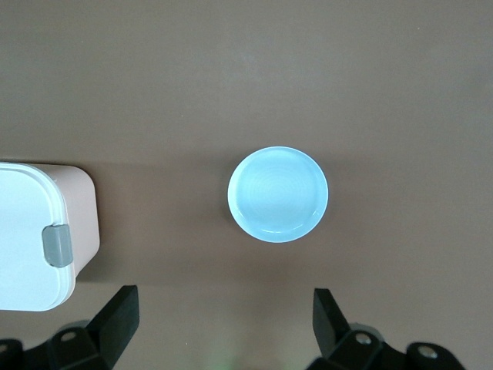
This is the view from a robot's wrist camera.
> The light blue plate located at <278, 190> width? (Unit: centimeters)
Best guess: 18.2 cm.
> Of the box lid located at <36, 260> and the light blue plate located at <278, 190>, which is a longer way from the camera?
The light blue plate lies farther out.
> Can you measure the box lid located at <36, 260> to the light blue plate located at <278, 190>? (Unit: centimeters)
About 40.6 cm.
